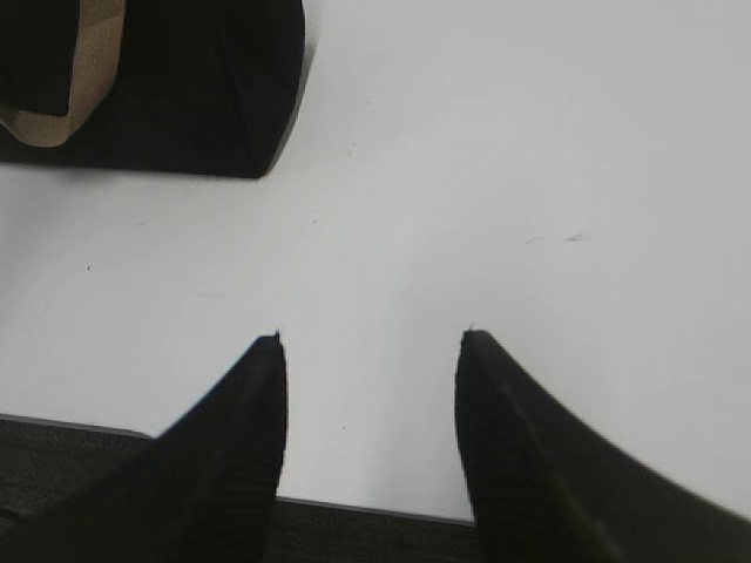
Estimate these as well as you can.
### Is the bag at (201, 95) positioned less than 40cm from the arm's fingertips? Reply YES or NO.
YES

